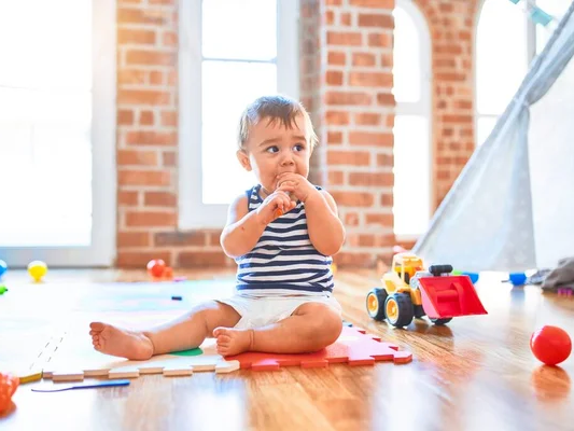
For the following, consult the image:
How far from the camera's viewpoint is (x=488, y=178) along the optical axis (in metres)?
2.26

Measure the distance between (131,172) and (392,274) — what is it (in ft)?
5.20

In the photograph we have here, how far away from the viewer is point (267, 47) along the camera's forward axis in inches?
113

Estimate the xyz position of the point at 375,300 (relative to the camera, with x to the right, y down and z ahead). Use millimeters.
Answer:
(209, 200, 1519)

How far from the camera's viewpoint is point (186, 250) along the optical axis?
9.37 feet

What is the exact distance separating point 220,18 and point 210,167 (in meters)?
0.65

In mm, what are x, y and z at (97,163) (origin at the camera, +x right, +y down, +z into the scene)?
(-823, -227, 2786)

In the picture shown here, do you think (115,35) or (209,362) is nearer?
(209,362)

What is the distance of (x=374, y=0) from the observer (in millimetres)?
2871

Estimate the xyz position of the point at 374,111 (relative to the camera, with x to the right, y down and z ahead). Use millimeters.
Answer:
(391, -466, 2877)

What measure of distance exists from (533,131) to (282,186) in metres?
1.32

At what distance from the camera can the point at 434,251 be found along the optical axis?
7.83ft

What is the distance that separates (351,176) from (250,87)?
599 millimetres

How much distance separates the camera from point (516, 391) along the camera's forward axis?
897 millimetres

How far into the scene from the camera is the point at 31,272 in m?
2.30

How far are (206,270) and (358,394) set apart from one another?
184 cm

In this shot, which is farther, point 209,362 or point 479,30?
point 479,30

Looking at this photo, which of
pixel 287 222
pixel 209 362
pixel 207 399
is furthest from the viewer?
pixel 287 222

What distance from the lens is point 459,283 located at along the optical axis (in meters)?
1.42

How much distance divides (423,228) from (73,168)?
209 centimetres

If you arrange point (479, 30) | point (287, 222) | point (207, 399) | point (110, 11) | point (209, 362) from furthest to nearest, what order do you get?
point (479, 30) > point (110, 11) > point (287, 222) > point (209, 362) > point (207, 399)

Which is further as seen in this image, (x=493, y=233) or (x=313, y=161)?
(x=313, y=161)

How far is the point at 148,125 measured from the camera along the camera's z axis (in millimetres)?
2814
